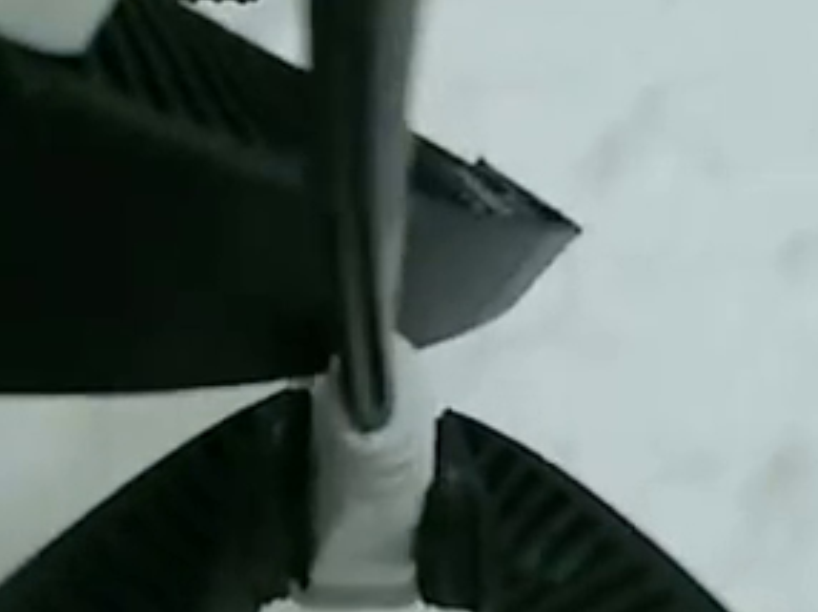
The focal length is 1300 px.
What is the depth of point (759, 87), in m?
0.26
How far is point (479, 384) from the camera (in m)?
0.22
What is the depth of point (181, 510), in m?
0.11
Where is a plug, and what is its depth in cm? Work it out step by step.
Location: (364, 501)
Edges: (316, 470), (430, 478)
Size in the image = √((430 - 316)² + (478 - 470)²) = 114 px
True size ≈ 1.1 cm
Depth = focal length × true size / size in the image = 1300 × 1.1 / 114 = 12.5 cm
